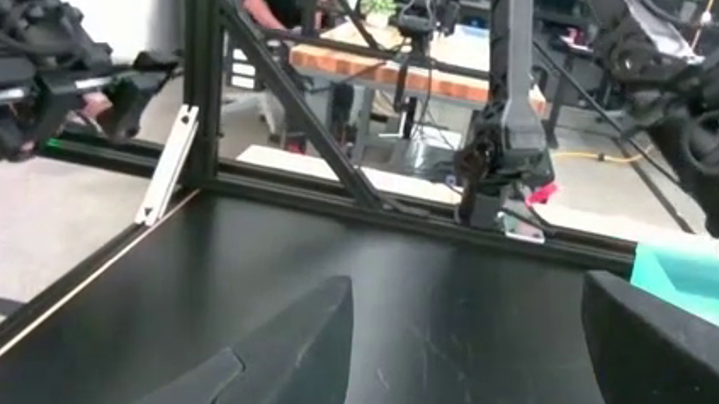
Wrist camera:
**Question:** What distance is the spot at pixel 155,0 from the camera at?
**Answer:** In camera coordinates, the spot at pixel 155,0 has a depth of 166.3 inches.

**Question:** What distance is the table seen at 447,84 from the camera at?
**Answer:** In camera coordinates, the table seen at 447,84 has a depth of 63.2 inches.

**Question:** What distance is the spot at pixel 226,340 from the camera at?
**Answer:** In camera coordinates, the spot at pixel 226,340 has a depth of 18.5 inches.

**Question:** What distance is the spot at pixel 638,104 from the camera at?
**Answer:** In camera coordinates, the spot at pixel 638,104 has a depth of 18.6 inches.

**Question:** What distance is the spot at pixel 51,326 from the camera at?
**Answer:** In camera coordinates, the spot at pixel 51,326 has a depth of 18.3 inches.

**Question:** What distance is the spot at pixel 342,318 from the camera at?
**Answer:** In camera coordinates, the spot at pixel 342,318 has a depth of 3.6 inches.

